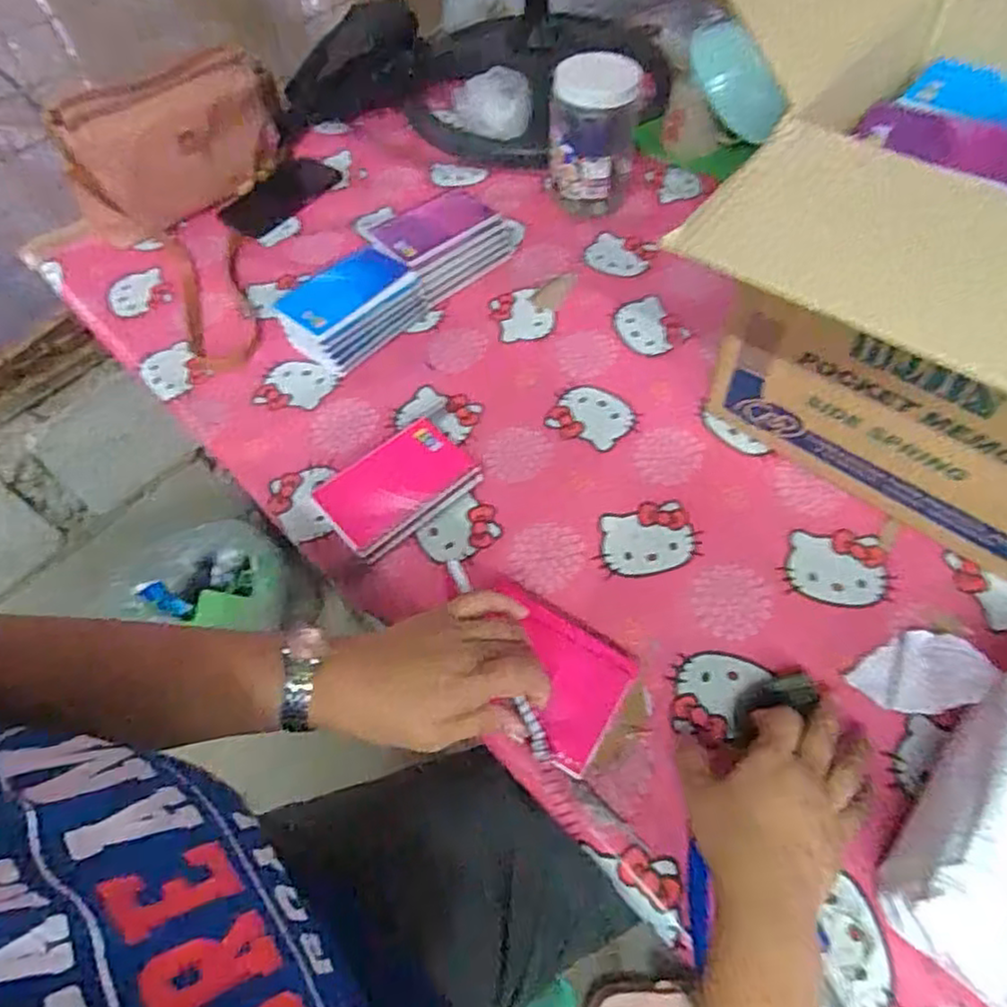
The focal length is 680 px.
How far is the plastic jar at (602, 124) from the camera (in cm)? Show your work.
Opposite edges: (601, 51), (587, 216)
Physical size ≈ 20.2 cm
Size in pixels = √((601 - 587)² + (216 - 51)²) = 166 px
Distance from the camera = focal length · physical size / size in pixels = 680 · 20.2 / 166 = 82.7 cm
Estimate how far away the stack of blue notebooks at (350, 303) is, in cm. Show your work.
Opposite edges: (294, 348), (407, 268)
Physical size ≈ 15.1 cm
Size in pixels = √((407 - 294)² + (348 - 268)²) = 138 px
Distance from the camera = focal length · physical size / size in pixels = 680 · 15.1 / 138 = 74.4 cm
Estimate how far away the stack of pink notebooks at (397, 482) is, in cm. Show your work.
Opposite edges: (336, 534), (458, 445)
Physical size ≈ 13.9 cm
Size in pixels = √((458 - 336)² + (534 - 445)²) = 151 px
Distance from the camera = focal length · physical size / size in pixels = 680 · 13.9 / 151 = 62.6 cm
